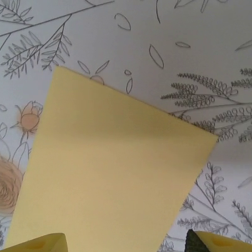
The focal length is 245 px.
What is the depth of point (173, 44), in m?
0.119
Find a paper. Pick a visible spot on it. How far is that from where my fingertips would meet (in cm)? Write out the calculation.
Where the fingertips would meet: at (128, 242), depth ≈ 9.3 cm
Paper: at (111, 188), depth ≈ 14.3 cm
Forward = object depth − fingertip depth = 14.3 − 9.3 = 5.0 cm
Right of the fingertips ≈ -0.9 cm
Down from the fingertips ≈ -1.3 cm
Total distance = √(forward² + right² + down²) = √(5.0² + (-0.9)² + (-1.3)²) = 5.2 cm
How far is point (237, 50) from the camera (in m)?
0.112
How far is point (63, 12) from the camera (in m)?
0.130
